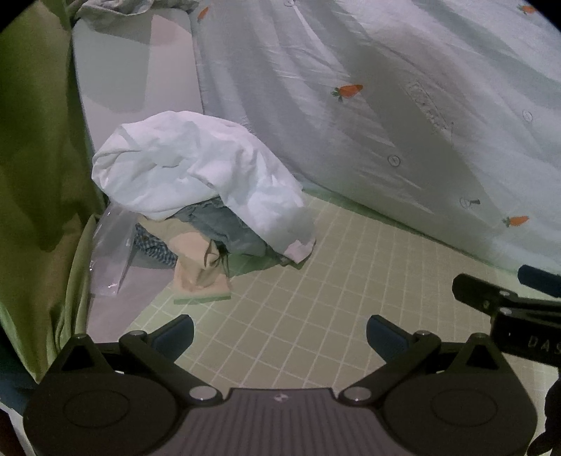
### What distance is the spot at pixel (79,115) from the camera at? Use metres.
0.426 metres

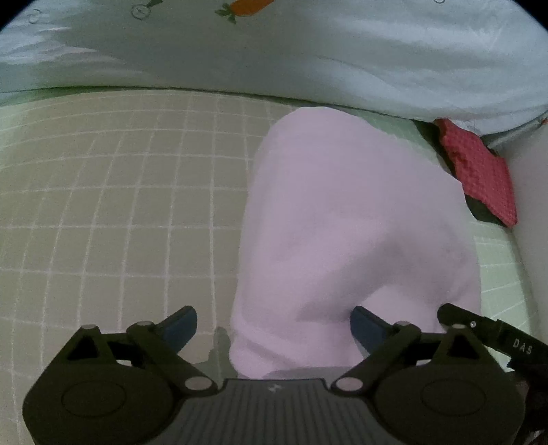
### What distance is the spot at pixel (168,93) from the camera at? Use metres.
0.314 metres

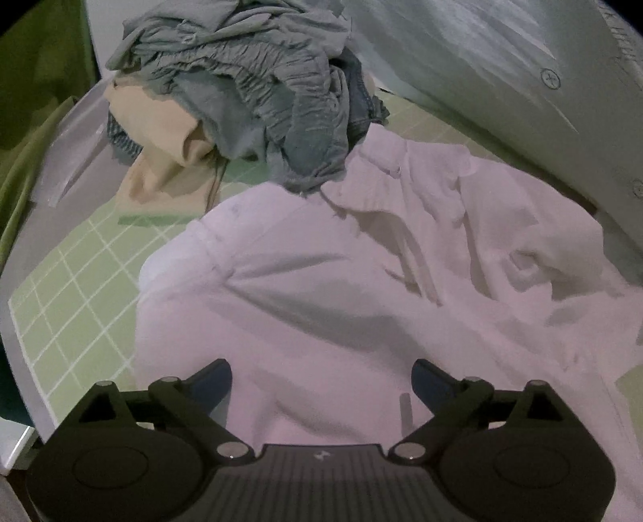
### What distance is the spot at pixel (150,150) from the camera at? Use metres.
0.246 metres

